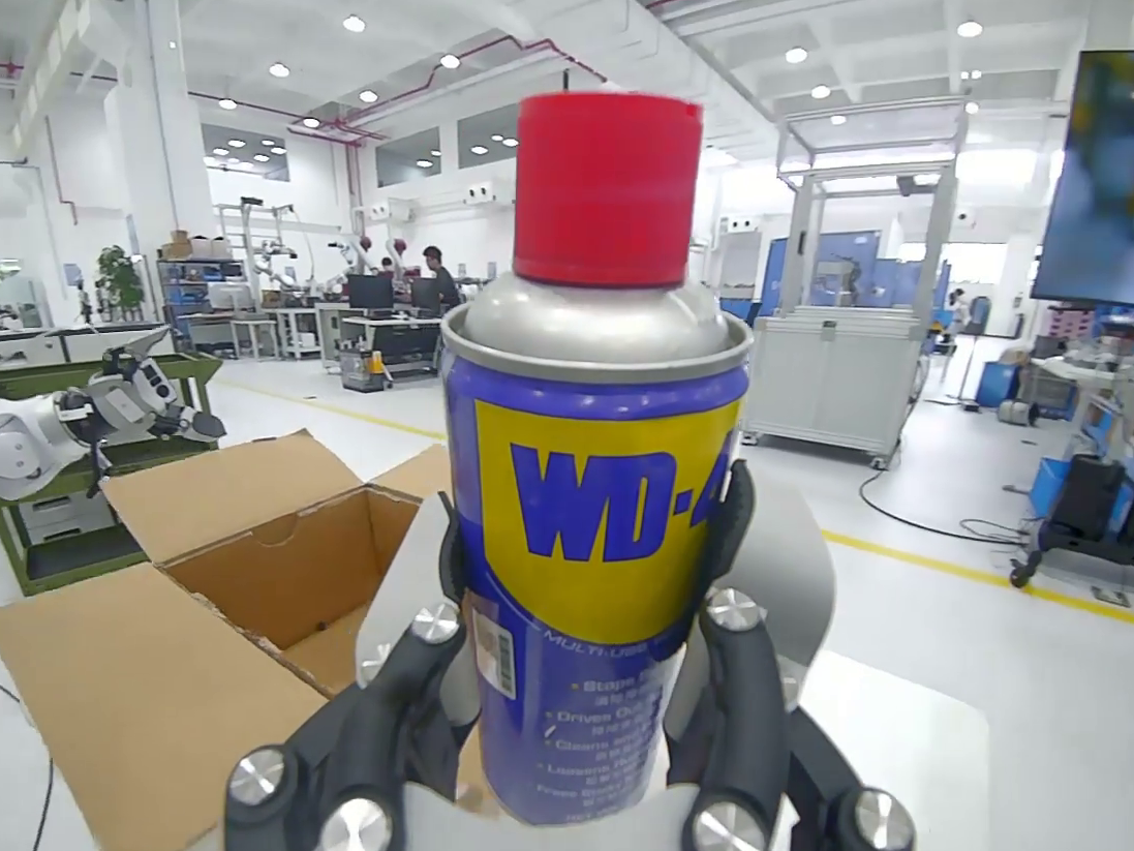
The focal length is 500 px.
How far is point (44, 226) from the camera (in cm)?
479.4
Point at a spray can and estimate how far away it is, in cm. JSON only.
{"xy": [593, 380], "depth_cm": 7.9}
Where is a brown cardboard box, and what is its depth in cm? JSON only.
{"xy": [148, 675], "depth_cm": 29.5}
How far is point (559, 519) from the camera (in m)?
0.089
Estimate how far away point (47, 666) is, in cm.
29.1
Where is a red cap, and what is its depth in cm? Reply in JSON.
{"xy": [607, 166], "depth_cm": 7.3}
